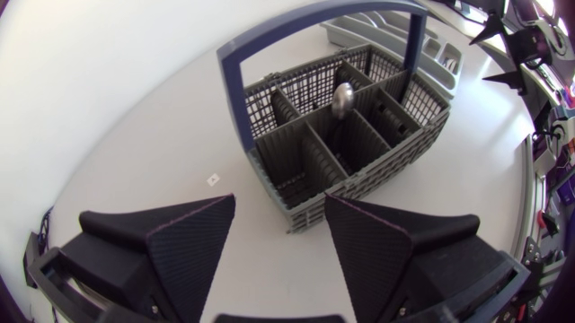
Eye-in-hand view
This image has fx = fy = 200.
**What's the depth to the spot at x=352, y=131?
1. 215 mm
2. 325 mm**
1. 215 mm

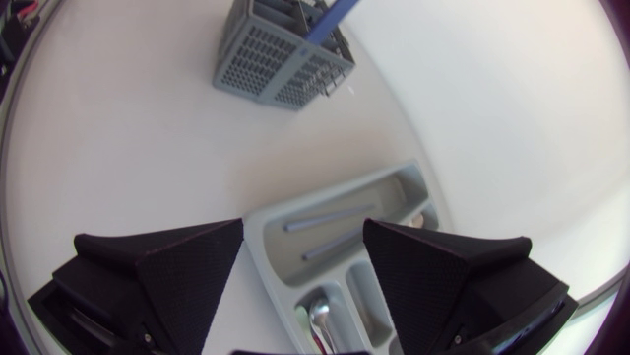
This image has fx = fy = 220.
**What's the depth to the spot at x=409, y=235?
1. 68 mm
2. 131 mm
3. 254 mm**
1. 68 mm

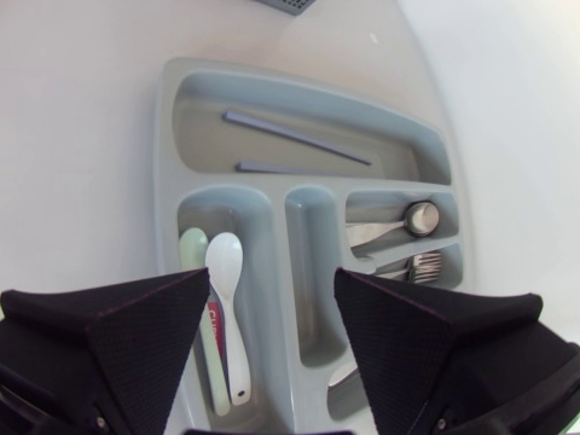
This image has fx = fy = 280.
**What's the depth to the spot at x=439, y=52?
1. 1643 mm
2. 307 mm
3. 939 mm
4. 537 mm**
4. 537 mm

